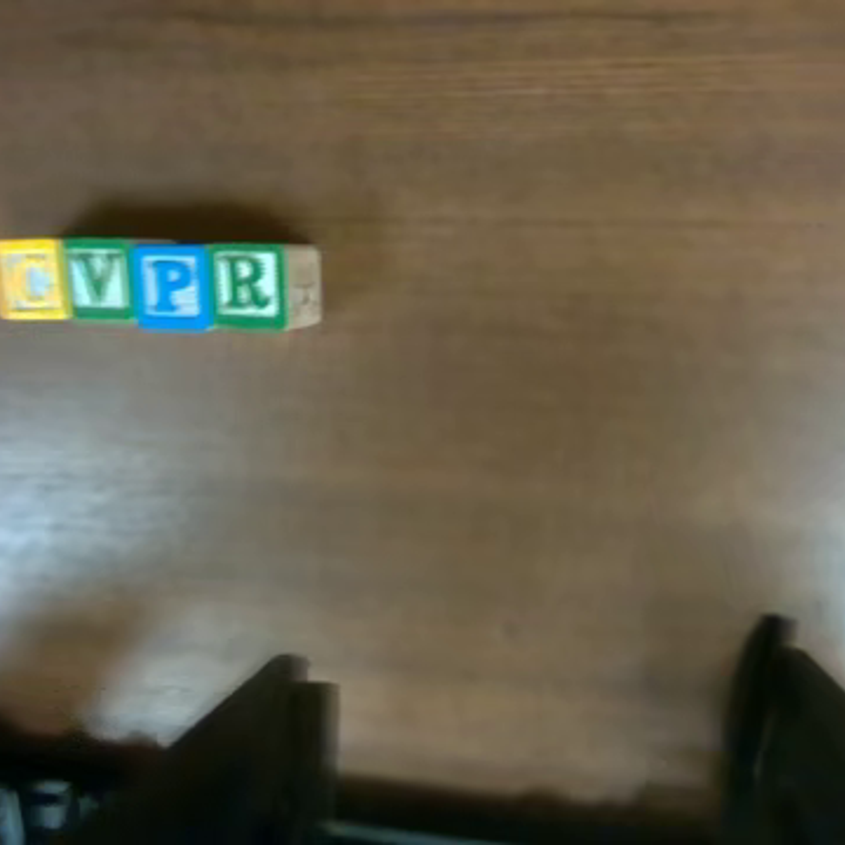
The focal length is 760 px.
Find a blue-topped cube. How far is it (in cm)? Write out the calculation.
Pixel: (170, 268)
Edge pixels: (172, 245), (172, 329)
Size in pixels = 329 - 245 = 84 px
Actual size ~ 3.1 cm
Depth = focal length * actual size / size in pixels = 760 * 3.1 / 84 = 28.0 cm
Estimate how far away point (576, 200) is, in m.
0.278
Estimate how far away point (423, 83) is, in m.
0.279
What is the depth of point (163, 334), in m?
0.321
